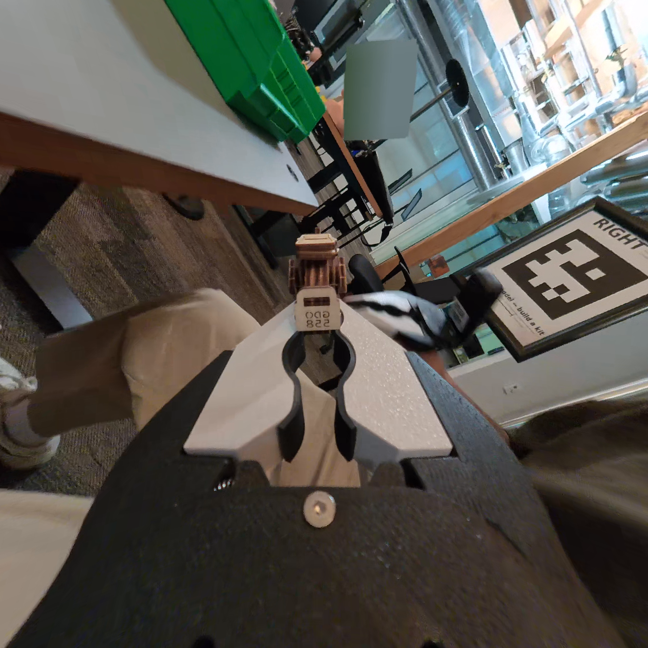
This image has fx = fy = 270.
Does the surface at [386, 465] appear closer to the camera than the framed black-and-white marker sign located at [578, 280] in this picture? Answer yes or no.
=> Yes.
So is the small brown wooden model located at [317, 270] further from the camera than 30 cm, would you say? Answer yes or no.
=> No.
